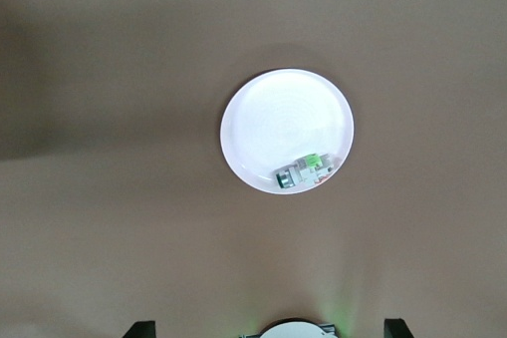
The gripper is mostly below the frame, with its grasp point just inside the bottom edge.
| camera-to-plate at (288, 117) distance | 21 inches |
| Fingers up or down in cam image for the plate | up |
